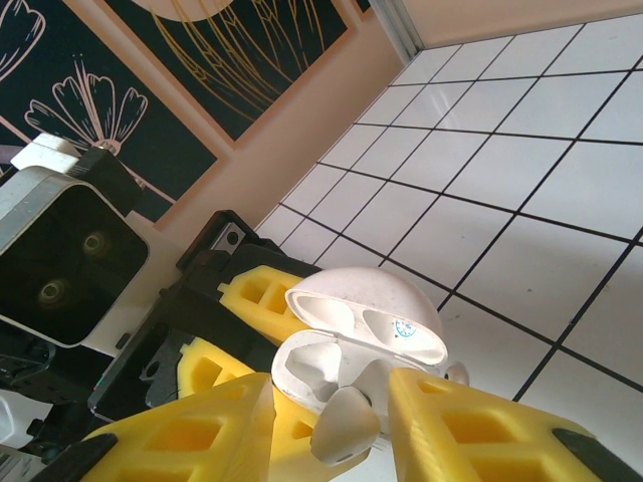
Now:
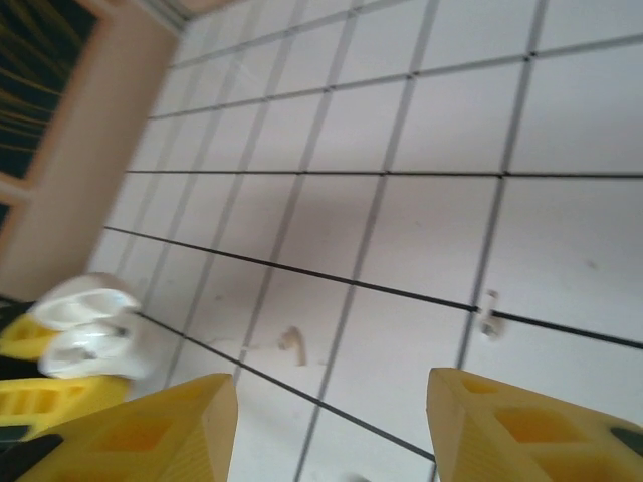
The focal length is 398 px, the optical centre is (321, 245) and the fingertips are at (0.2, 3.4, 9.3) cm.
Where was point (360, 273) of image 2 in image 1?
[565, 336]
